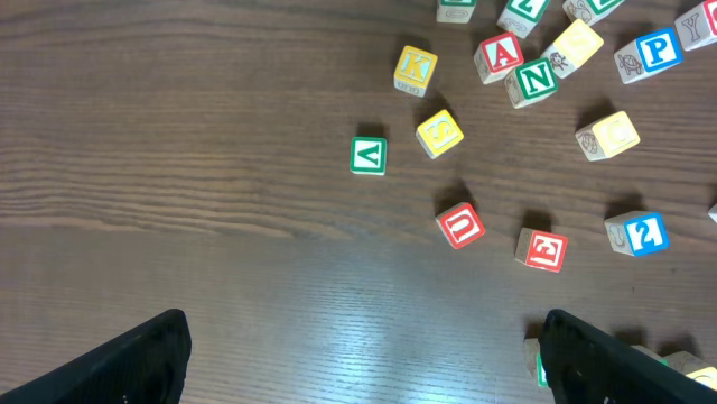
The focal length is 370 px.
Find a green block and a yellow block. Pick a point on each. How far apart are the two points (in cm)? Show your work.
Green block: at (370, 149), depth ≈ 31.7 cm
Yellow block: at (578, 43), depth ≈ 30.0 cm
Gap across the image ≈ 19.4 cm
Depth gap = 31.7 − 30.0 = 1.7 cm
Straight-line distance = √(gap across the image² + depth gap²) = √(19.4² + 1.7²) = 19.5 cm
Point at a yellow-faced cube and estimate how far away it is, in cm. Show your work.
Location: (439, 134)
Opposite edges: (422, 145), (455, 123)
Size in the image = √((455 − 422)² + (145 − 123)²) = 40 px
Real size ≈ 3.3 cm
Distance from the camera = focal length × real size / size in the image = 370 × 3.3 / 40 = 30.5 cm
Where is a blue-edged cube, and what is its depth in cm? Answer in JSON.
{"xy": [635, 229], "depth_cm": 29.8}
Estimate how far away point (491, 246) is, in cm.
33.8
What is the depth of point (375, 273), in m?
0.348
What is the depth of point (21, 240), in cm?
38.3
